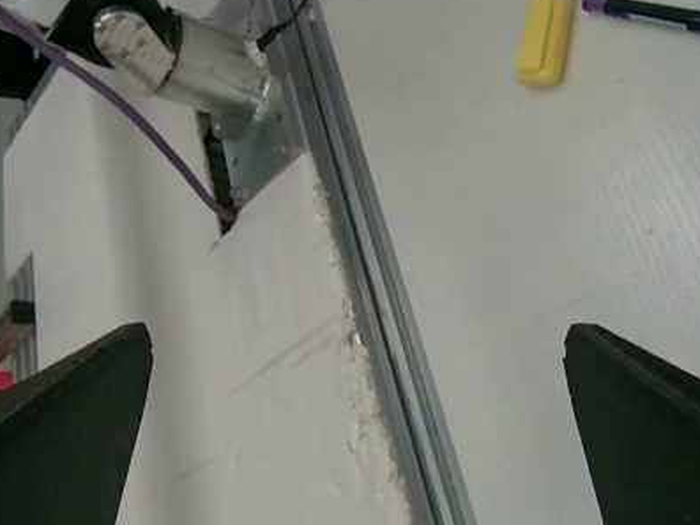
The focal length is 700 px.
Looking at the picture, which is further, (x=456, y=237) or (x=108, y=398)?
(x=456, y=237)

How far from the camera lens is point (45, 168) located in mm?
890

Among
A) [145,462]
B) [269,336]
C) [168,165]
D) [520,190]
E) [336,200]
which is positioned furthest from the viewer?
[168,165]

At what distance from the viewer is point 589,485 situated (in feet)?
1.031

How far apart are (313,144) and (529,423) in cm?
24.6

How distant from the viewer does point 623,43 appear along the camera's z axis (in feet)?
1.072

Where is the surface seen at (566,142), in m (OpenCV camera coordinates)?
(0.109, -0.060, 0.344)

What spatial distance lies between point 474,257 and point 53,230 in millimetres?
629

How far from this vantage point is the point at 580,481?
0.319 meters

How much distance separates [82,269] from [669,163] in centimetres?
63.3

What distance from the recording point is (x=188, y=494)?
1.814 ft

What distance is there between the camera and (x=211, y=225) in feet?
1.897

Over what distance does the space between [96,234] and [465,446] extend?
20.46 inches

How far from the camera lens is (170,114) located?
2.148ft

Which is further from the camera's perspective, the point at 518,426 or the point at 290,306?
the point at 290,306

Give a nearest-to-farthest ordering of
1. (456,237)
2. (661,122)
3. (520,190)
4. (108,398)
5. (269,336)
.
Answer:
(108,398) < (661,122) < (520,190) < (456,237) < (269,336)

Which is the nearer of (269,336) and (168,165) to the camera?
(269,336)

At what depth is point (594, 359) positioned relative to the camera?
5.15 inches

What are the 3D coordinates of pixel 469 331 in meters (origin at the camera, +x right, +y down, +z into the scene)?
(0.064, 0.037, 0.375)

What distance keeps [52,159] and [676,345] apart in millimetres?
795

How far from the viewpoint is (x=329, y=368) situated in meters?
0.446

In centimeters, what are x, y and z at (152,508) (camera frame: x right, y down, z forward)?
(-16.4, 20.4, 58.9)

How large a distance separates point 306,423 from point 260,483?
0.065 m
